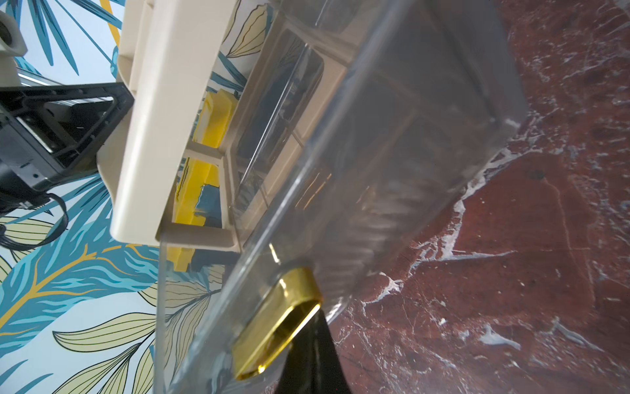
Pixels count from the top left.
(1) How far back from the lens is the spot at <202, 39>?
Solution: ~0.107 meters
(2) Would you say the spot at <377, 286> lies more than 0.1 meters from where the camera is? True or false?
Solution: true
(3) Which has the larger depth value, the spot at <122, 280> or the spot at <465, 265>?
Solution: the spot at <122, 280>
(4) Given the spot at <130, 339> and the spot at <95, 160>, return the one farther from the camera.
Solution: the spot at <130, 339>
